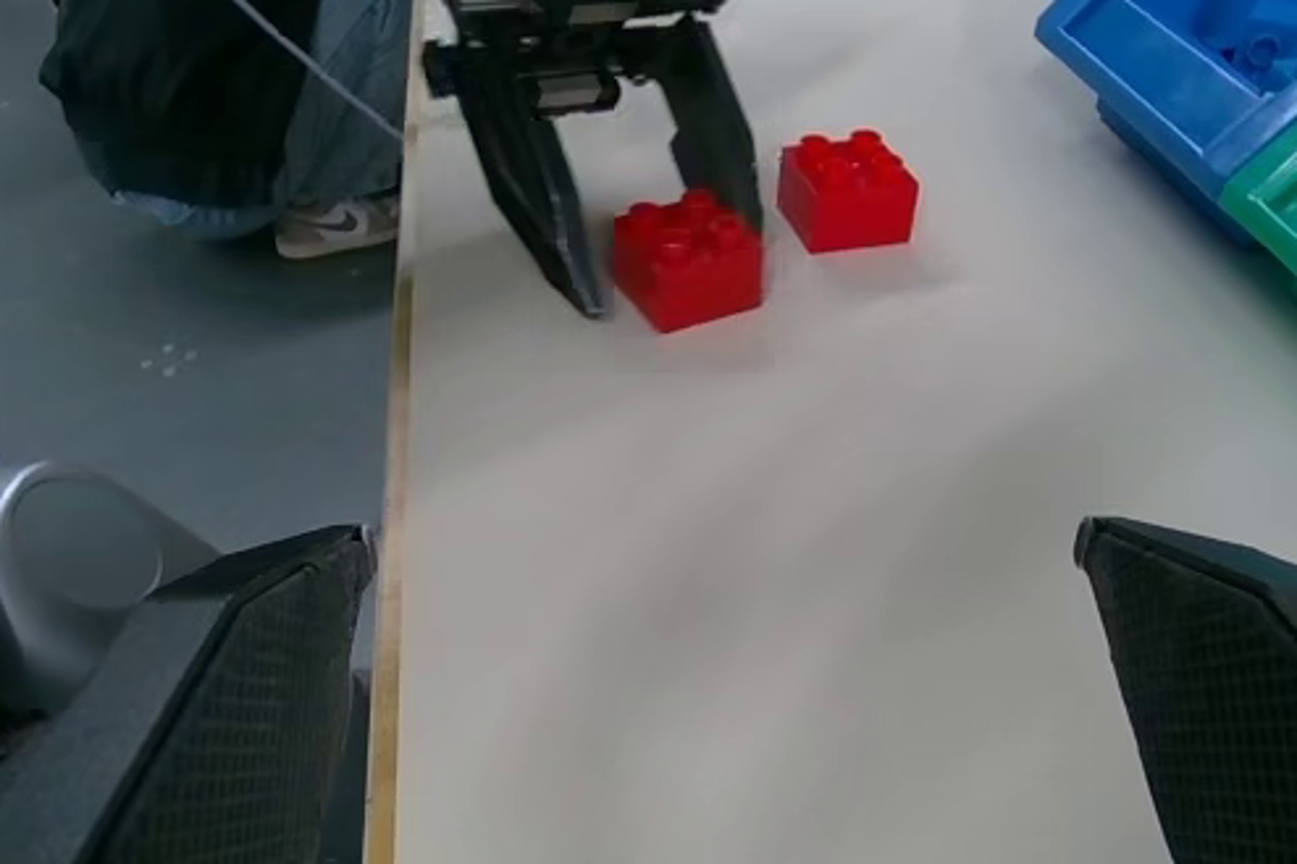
### What's the actual width across the red block near [846, 195] (cm)?
3.9

### Tell me how far into the scene the red block near [846, 195] sits, measured from the camera. In cm, please.
28.2

